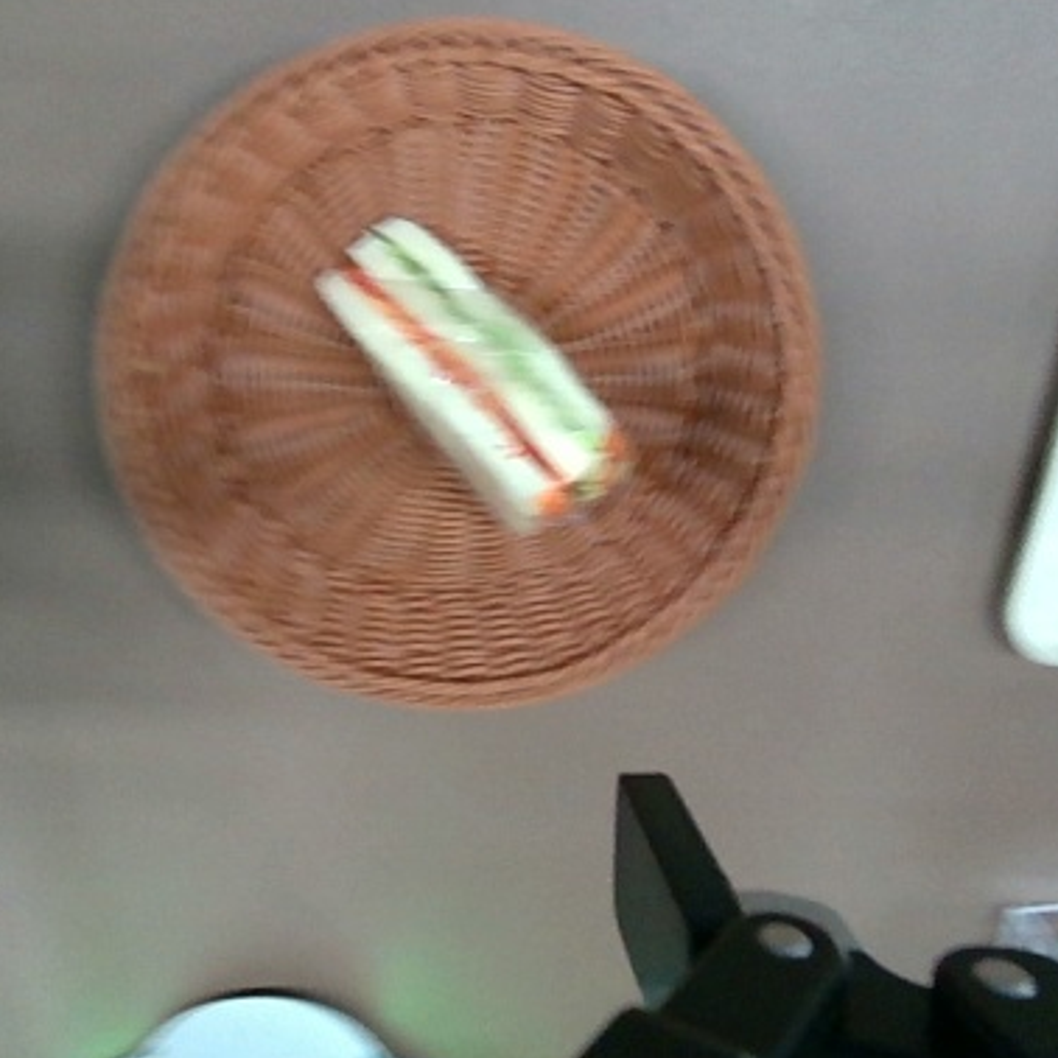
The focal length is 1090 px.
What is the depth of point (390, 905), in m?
0.603
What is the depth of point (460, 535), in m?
0.513
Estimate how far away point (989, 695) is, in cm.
56.4
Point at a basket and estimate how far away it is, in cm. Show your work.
Location: (569, 166)
Opposite edges: (96, 363), (815, 363)
Apparent span = 815 - 96 = 719 px
True span ≈ 29.5 cm
Distance from the camera = focal length · true span / apparent span = 1090 · 29.5 / 719 = 44.7 cm
